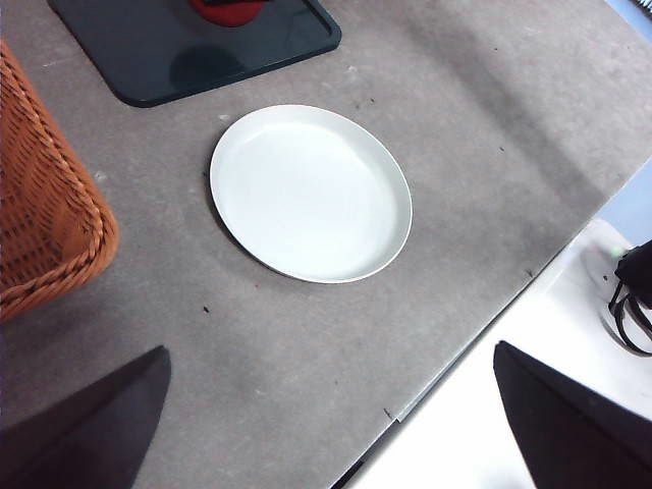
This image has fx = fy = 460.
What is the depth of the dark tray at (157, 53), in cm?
46.0
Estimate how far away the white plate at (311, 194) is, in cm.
40.8
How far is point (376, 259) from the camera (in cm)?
41.0
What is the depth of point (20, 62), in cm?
38.9
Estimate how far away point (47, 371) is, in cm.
29.6
